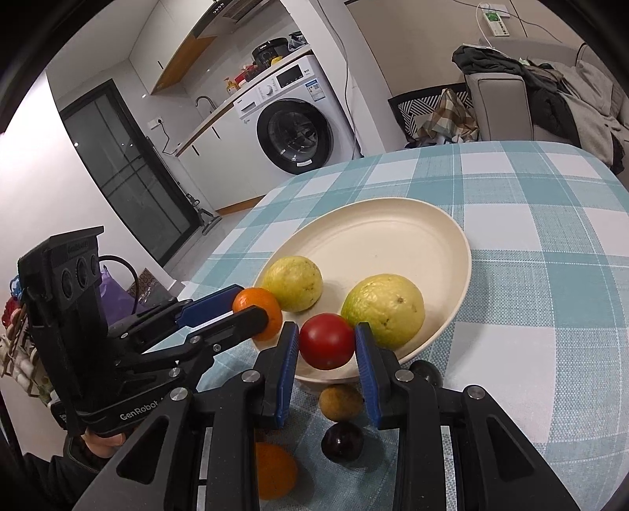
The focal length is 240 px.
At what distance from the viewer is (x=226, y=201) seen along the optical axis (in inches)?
82.37

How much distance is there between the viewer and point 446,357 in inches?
5.25

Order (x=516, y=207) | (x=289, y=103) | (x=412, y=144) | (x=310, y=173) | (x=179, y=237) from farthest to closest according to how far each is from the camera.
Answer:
(x=179, y=237), (x=412, y=144), (x=289, y=103), (x=310, y=173), (x=516, y=207)

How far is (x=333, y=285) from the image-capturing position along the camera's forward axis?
0.727 feet

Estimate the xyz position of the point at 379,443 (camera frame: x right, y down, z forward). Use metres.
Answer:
(0.032, 0.101, 0.113)

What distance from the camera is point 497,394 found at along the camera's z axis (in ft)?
0.328

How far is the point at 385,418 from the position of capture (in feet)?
0.218

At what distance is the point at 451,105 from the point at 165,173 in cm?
240.7

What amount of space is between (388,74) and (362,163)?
1299 millimetres

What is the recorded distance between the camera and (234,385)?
73 mm

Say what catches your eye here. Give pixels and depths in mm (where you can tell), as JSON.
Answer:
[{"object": "small brown round fruit", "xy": [341, 401], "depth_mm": 122}, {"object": "orange fruit", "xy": [274, 475], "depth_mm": 97}, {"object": "teal-and-white checked tablecloth", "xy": [550, 314]}, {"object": "dark purple round fruit", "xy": [342, 441], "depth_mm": 105}, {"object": "shallow cream round plate", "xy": [413, 235], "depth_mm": 215}, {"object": "round red tomato-like fruit", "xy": [327, 341], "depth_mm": 120}]

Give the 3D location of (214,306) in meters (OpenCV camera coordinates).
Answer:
(-0.089, 0.027, 0.175)

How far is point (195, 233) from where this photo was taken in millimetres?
2189

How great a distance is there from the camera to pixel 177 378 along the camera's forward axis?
3.56 inches

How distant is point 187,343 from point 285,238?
0.240 m

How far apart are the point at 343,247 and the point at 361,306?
12.7cm

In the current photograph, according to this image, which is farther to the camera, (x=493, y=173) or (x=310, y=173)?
(x=310, y=173)

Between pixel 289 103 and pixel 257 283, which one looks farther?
pixel 289 103
